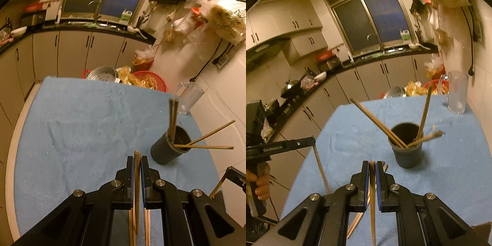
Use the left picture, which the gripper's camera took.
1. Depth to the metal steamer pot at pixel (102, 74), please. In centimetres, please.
Approximately 82.7 cm.
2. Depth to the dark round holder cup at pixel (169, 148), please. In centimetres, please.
Approximately 27.1 cm.
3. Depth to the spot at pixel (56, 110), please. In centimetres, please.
Approximately 33.5 cm.
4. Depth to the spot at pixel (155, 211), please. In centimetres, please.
Approximately 23.6 cm.
